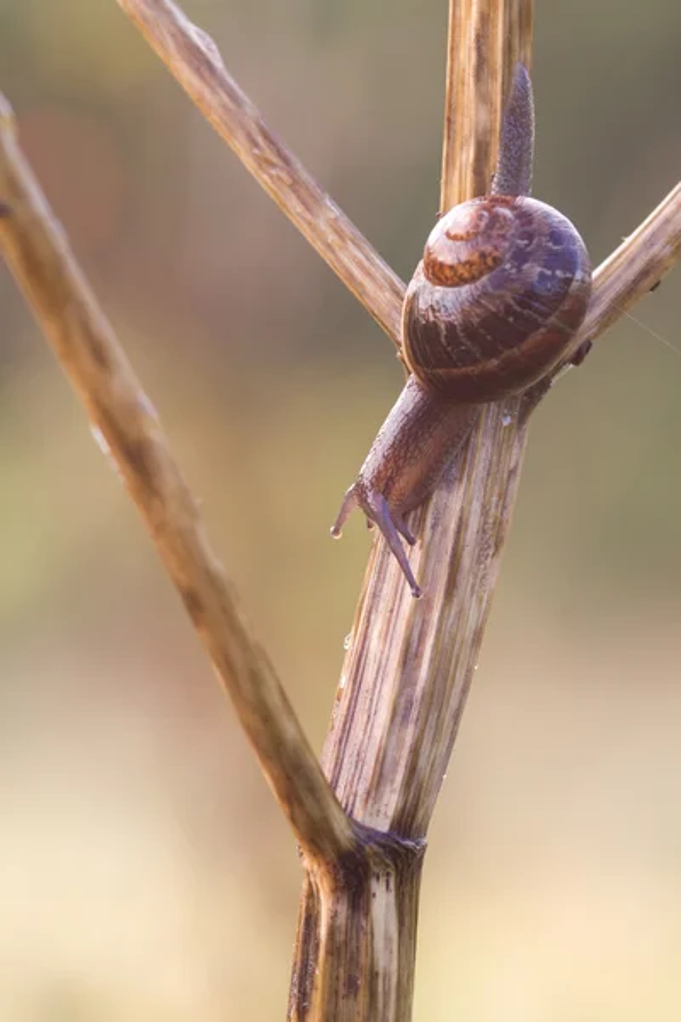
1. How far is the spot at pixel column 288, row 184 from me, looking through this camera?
0.162 meters
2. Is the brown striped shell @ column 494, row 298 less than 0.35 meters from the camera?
yes
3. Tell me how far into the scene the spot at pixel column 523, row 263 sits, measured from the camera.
0.170 meters
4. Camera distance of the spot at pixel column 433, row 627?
0.150 meters
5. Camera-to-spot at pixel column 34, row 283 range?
0.116 meters
